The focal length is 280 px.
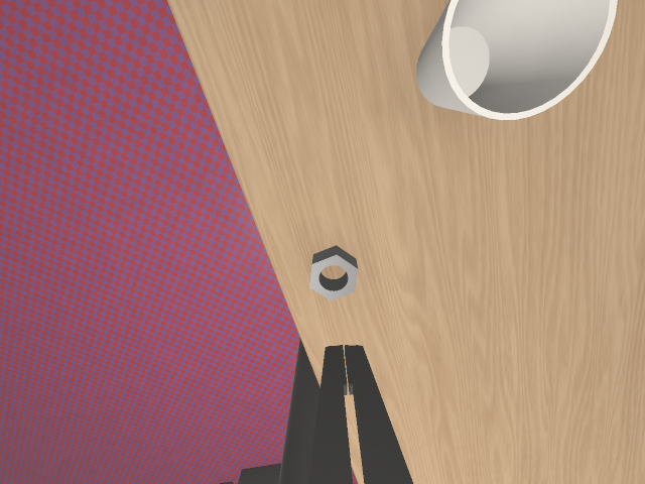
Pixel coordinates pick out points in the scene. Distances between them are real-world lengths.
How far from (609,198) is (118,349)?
1.59m

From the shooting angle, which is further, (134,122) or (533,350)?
(134,122)

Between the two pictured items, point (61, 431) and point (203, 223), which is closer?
point (203, 223)

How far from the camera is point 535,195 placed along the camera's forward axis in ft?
0.74

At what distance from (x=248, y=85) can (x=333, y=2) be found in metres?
0.08

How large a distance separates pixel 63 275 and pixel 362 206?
1.37 meters

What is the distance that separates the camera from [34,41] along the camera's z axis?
805 mm

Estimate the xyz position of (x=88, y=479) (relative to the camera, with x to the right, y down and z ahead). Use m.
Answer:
(-1.341, 1.359, 1.596)

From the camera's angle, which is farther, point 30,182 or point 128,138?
point 30,182

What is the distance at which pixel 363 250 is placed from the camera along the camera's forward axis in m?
0.25

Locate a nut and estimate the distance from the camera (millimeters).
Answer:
[340, 283], 247 millimeters

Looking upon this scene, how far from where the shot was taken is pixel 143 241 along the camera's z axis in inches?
40.59

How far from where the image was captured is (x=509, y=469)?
0.35 metres

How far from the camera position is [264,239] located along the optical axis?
24.5 cm

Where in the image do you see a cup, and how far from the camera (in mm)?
(512, 53), 169 mm

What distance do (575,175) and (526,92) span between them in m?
0.12

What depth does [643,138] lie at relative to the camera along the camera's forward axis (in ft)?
0.68

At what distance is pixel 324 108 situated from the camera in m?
0.20

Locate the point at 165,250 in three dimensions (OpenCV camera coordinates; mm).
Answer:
(-586, 32, 1042)
